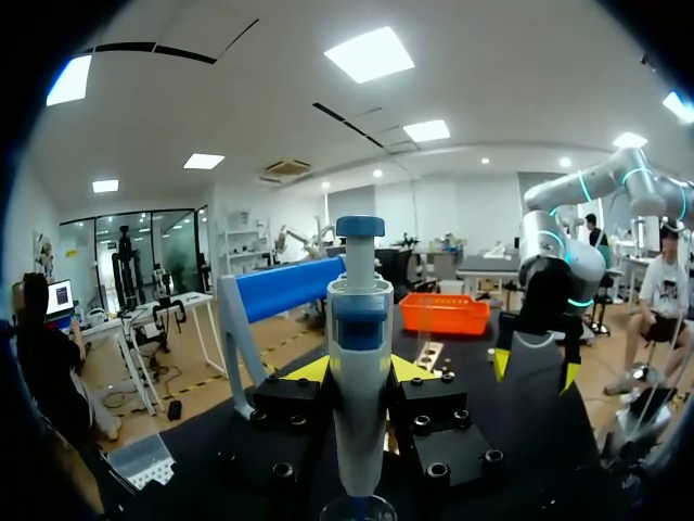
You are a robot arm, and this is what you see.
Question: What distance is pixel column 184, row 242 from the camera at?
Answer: Estimated at 15.0ft.

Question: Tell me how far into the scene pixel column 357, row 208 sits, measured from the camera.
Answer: Roughly 20.3ft.

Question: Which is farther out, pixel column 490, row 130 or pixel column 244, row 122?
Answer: Pixel column 490, row 130 is further.

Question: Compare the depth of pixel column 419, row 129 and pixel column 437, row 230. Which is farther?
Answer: Pixel column 437, row 230 is further.

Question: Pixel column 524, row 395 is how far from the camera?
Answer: I'd estimate 1.0ft.

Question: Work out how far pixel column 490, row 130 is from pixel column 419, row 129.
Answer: ~3.8ft

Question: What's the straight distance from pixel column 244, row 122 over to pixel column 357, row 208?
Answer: Around 14.2ft, point to point.

